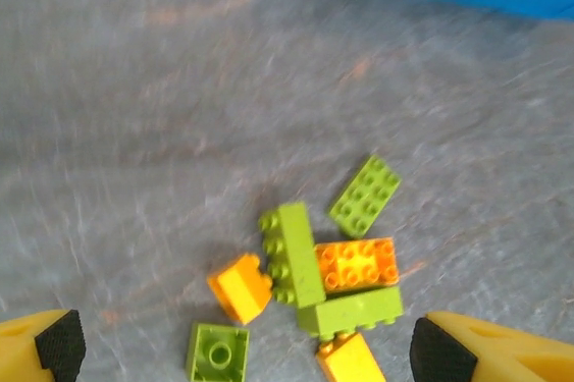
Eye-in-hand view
**Question:** From the gripper's fingertips, which is farther away: the long green brick at x=294, y=254 or the orange studded brick at x=357, y=263?
**Answer:** The orange studded brick

**Question:** Which is positioned farther from the gripper's fingertips, the small orange brick at x=240, y=286 or the tilted green brick at x=365, y=197?
**Answer:** The tilted green brick

**Question:** Horizontal direction for moving the green square brick at x=218, y=352 to the tilted green brick at x=365, y=197? (left/right)
**Answer:** Right

**Question:** Relative to the photo, should the green square brick at x=218, y=352 be pushed down or up so it arrives at the orange studded brick at x=357, y=263?
**Answer:** Up

